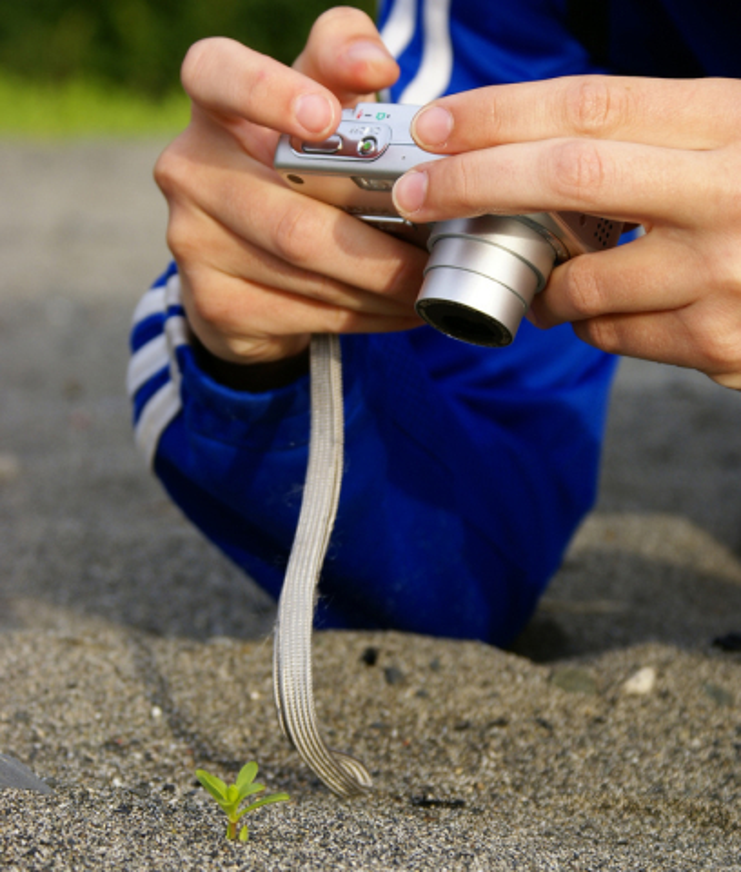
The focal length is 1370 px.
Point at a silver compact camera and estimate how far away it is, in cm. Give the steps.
Position in the image: (464, 246)
Endpoints: (282, 137), (540, 289)
Size in pixels = sqrt((540 - 282)**2 + (289 - 137)**2) = 299 px
Physical size ~ 8.5 cm
Depth = focal length * physical size / size in pixels = 1370 * 8.5 / 299 = 38.9 cm
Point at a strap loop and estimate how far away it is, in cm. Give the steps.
Position in the image: (309, 574)
Endpoints: (320, 335), (324, 782)
Size in pixels = sqrt((324 - 320)**2 + (782 - 335)**2) = 447 px
Physical size ~ 13.6 cm
Depth = focal length * physical size / size in pixels = 1370 * 13.6 / 447 = 41.7 cm
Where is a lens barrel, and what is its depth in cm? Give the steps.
Position in the image: (484, 277)
Endpoints: (436, 327), (531, 224)
Size in pixels = sqrt((531 - 436)**2 + (327 - 224)**2) = 140 px
Physical size ~ 3.9 cm
Depth = focal length * physical size / size in pixels = 1370 * 3.9 / 140 = 38.2 cm
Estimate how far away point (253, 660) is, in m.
0.520
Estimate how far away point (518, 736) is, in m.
0.467
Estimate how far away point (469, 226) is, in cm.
38.4
